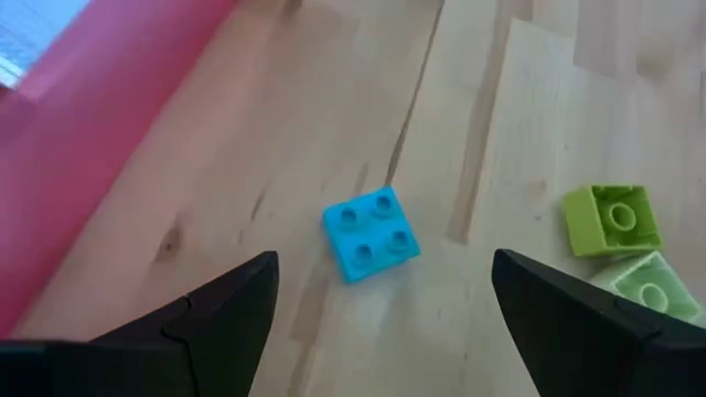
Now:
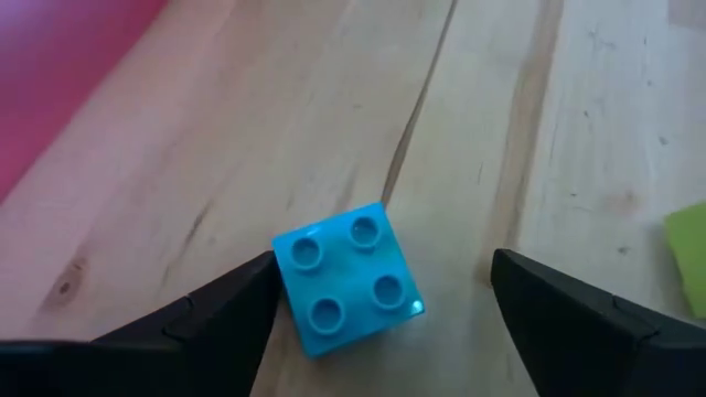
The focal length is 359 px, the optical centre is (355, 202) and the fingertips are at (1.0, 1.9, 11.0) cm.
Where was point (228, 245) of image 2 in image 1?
[284, 217]
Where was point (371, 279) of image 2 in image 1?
[389, 233]
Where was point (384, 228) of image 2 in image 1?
[395, 203]
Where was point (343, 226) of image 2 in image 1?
[371, 201]
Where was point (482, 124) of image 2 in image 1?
[451, 134]
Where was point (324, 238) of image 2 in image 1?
[359, 209]
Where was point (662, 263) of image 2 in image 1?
[559, 225]
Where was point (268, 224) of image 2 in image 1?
[310, 202]
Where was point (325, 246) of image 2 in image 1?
[360, 214]
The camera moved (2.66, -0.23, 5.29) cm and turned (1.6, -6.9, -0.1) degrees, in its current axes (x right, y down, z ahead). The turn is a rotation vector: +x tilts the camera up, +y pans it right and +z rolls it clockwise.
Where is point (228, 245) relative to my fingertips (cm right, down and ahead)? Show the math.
In image 1: (284, 217)
Lens distortion: small
Without the rotation = (284, 217) rotated by (-1.6, 6.9, 0.1) degrees = (328, 227)
Shift in x = 328 − 228 = 100 px
Pixels from centre = 328 − 355 = -27 px
Depth = (focal length × move right − pixels from centre × move ahead) / shift = (359 × 2.66 − (-27) × 5.29) / 100 = (954.94 − (-142.83)) / 100 = 1097.77 / 100 = 11.0 cm
Right of the camera = (x − centre x) × depth / focal length = (228 − 355) × 11.0 / 359 = -3.9 cm
Down from the camera = (y − centre y) × depth / focal length = (245 − 202) × 11.0 / 359 = 1.3 cm
Offset = (right, down, depth) − fingertips = (-3.9, 1.3, 11.0) − (1.0, 1.9, 11.0) = (-4.9, -0.6, 0.0) cm
If I closed now, would that point be between the fingertips? maybe
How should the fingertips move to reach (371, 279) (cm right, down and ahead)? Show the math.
In image 1: (389, 233)
Lens distortion: small
Without the rotation = (389, 233) rotated by (-1.6, 6.9, 0.1) degrees = (433, 244)
Shift in x = 433 − 371 = 62 px
Pixels from centre = 433 − 355 = 78 px
Depth = (focal length × move right − pixels from centre × move ahead) / shift = (359 × 2.66 − 78 × 5.29) / 62 = (954.94 − 412.62) / 62 = 542.32 / 62 = 8.7 cm
Right of the camera = (x − centre x) × depth / focal length = (371 − 355) × 8.7 / 359 = 0.4 cm
Down from the camera = (y − centre y) × depth / focal length = (279 − 202) × 8.7 / 359 = 1.9 cm
Offset = (right, down, depth) − fingertips = (0.4, 1.9, 8.7) − (1.0, 1.9, 11.0) = (-0.6, 0.0, -2.3) cm
If I closed now, would that point be between the fingertips? yes
